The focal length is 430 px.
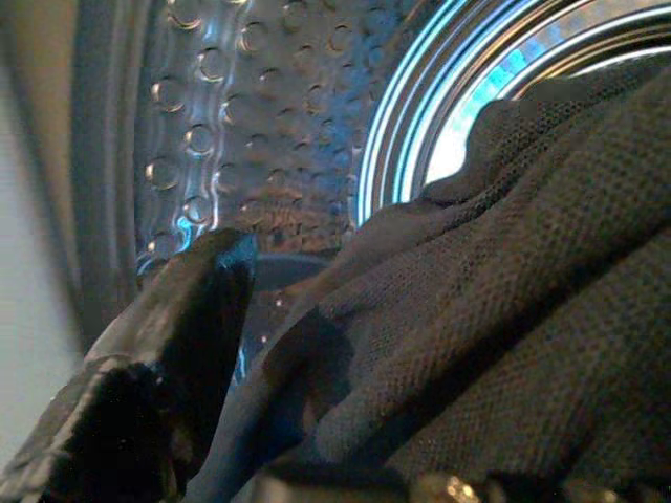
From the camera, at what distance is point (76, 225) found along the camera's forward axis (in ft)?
0.792

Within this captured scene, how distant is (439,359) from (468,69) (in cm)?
51.2

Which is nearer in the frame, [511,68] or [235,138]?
[235,138]

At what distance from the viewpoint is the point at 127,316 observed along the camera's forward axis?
0.206ft

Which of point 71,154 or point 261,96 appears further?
point 261,96

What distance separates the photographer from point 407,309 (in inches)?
3.36

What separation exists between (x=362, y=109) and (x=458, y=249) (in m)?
0.452

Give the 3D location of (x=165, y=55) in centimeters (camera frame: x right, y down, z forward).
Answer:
(-11.4, -12.9, 28.2)

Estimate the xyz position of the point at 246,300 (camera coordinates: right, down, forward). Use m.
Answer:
(-0.021, 0.013, 0.101)

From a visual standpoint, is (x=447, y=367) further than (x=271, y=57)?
No

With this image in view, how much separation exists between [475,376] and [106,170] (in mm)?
267

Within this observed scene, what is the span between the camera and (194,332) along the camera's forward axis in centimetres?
6.6

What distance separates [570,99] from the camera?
66mm

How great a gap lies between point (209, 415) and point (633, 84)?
0.082 meters

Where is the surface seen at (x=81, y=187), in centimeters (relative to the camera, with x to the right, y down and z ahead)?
(-14.6, -3.4, 24.2)

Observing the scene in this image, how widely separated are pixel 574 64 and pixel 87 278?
493 mm

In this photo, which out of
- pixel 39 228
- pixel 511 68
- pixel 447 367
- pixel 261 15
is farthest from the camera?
pixel 511 68

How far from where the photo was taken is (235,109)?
1.156 ft

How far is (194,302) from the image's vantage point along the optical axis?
0.067m

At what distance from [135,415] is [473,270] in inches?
2.08

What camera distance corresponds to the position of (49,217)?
0.705ft

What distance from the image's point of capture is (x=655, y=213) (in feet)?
0.169

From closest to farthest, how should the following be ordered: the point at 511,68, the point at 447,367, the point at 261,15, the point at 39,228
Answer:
the point at 447,367
the point at 39,228
the point at 261,15
the point at 511,68
